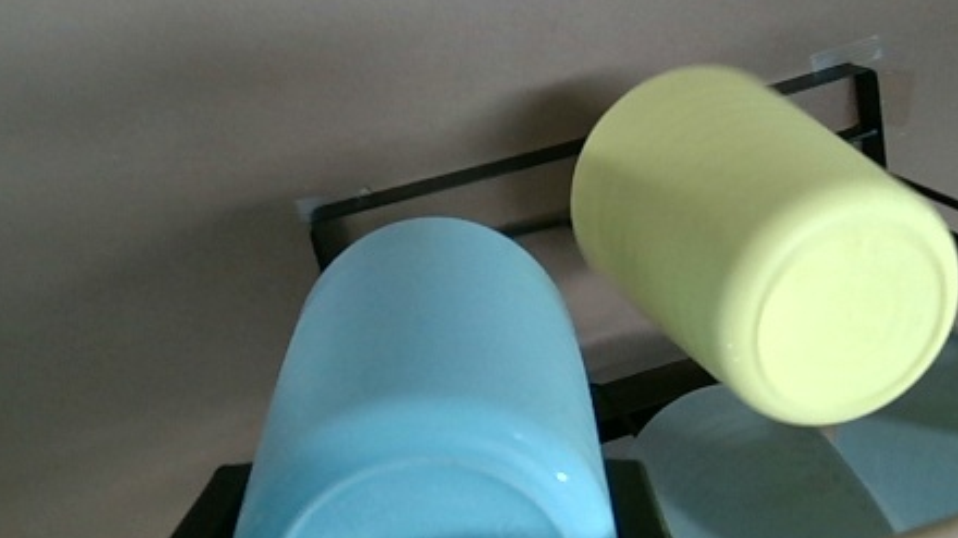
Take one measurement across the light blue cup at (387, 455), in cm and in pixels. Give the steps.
Physical size ~ 5.3 cm
Endpoints: (258, 455), (599, 455)
Apparent size = 599 - 258 = 341 px
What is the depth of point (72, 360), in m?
0.320
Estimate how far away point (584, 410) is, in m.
0.145
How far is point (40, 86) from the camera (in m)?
0.290
